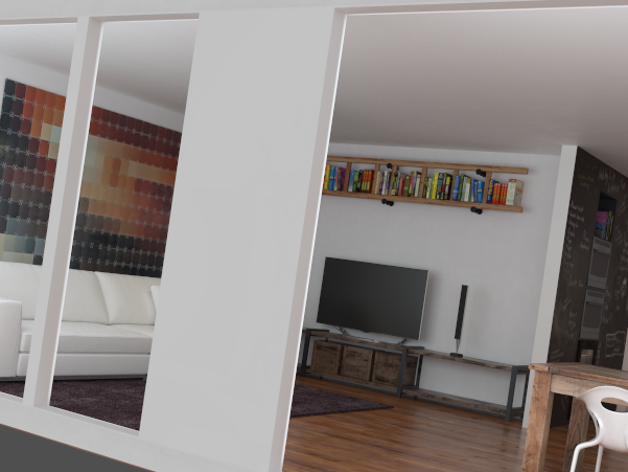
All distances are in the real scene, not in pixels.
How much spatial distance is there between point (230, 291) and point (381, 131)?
4813 millimetres

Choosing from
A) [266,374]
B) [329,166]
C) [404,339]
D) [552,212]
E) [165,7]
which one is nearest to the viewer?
[266,374]

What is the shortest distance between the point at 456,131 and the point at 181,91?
2465 millimetres

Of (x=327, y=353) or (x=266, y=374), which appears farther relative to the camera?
(x=327, y=353)

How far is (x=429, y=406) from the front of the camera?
8.57 m

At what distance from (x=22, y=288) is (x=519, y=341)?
14.7 ft

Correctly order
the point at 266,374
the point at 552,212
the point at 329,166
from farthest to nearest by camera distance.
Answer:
the point at 329,166 → the point at 552,212 → the point at 266,374

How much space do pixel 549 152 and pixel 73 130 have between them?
16.3 ft

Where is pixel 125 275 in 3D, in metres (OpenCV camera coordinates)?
(-1.67, 0.36, 8.34)

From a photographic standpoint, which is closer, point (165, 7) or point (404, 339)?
point (165, 7)

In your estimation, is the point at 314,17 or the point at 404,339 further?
the point at 404,339

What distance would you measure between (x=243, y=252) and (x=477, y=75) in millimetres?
2519

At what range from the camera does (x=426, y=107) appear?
7.36 meters

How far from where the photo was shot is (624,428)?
477cm

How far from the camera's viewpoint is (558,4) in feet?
11.9

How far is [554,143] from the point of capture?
8103 mm

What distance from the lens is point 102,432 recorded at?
4.80m

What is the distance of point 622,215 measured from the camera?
936 cm

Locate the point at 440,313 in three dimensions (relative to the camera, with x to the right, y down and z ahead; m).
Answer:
(1.26, 0.77, 9.18)

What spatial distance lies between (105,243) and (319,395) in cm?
257

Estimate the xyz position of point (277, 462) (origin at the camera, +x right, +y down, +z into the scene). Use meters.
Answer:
(-0.16, 1.01, 4.13)

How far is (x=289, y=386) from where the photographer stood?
164 inches

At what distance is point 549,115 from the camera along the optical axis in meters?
6.95
